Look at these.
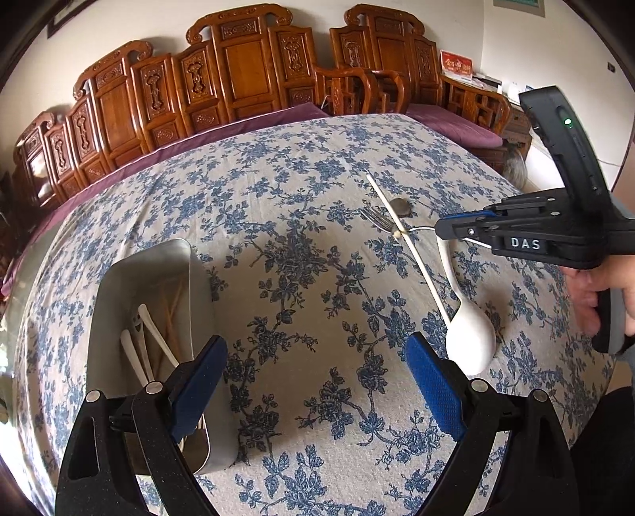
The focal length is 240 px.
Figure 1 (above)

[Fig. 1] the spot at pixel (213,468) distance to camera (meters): 0.11
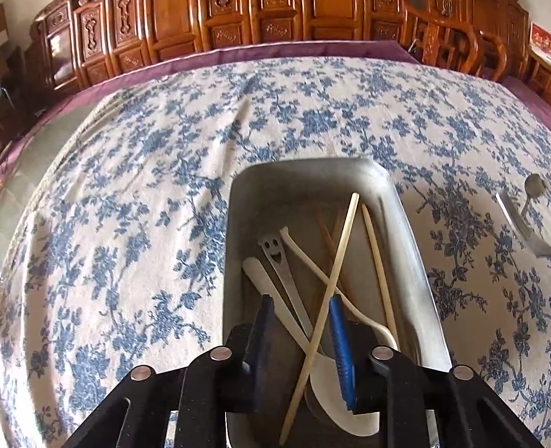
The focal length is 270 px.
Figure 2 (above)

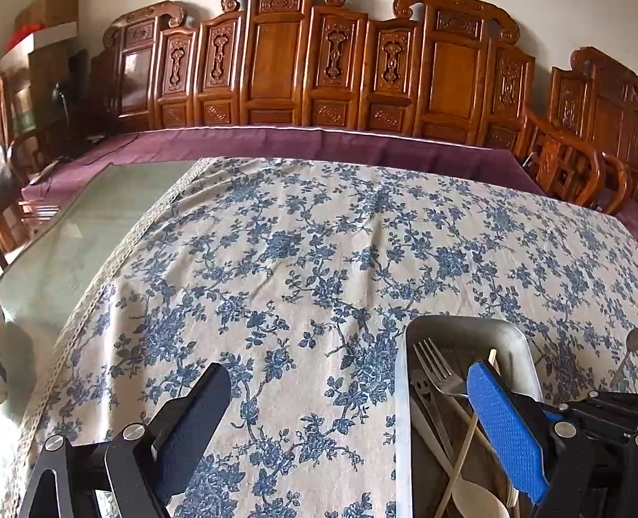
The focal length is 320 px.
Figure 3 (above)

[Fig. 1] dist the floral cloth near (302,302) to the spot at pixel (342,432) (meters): 0.12
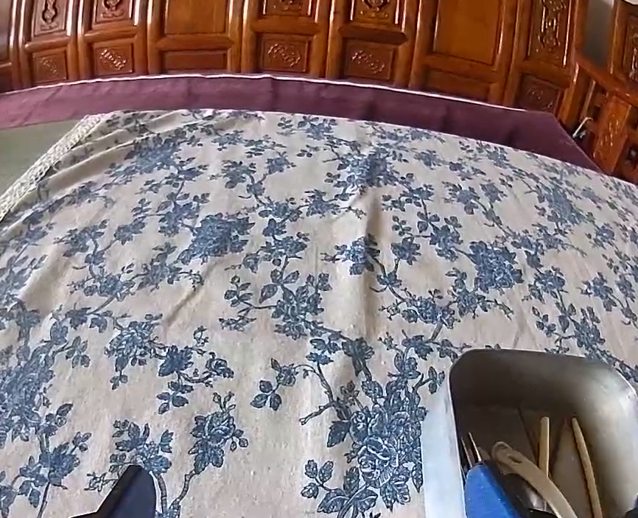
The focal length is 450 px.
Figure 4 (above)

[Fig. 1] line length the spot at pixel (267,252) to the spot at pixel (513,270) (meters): 0.30
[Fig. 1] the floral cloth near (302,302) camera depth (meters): 0.23
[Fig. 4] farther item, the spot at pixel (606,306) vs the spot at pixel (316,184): spot at pixel (316,184)
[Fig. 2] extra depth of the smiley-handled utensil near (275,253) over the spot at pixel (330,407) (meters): 0.08
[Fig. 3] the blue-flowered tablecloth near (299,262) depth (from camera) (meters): 0.40
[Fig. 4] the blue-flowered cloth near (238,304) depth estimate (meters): 0.30
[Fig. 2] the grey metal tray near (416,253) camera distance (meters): 0.15
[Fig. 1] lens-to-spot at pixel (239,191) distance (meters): 0.35
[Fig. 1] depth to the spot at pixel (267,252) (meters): 0.27
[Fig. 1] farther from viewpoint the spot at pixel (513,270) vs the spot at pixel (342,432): spot at pixel (513,270)
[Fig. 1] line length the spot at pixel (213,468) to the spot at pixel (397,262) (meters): 0.25
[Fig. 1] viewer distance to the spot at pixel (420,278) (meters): 0.23
